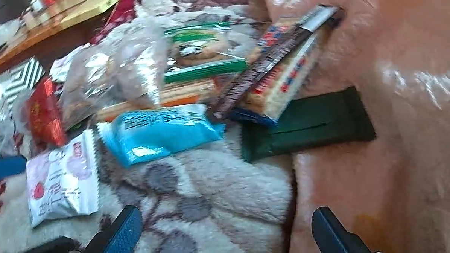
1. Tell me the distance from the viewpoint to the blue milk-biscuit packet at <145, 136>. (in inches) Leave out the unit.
5.4
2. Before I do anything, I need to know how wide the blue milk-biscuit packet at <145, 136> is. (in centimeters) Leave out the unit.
3.1
